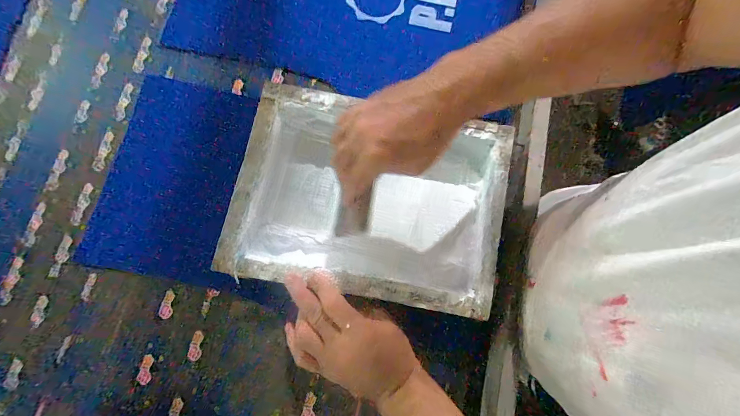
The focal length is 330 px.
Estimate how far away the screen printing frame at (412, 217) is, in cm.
42.4
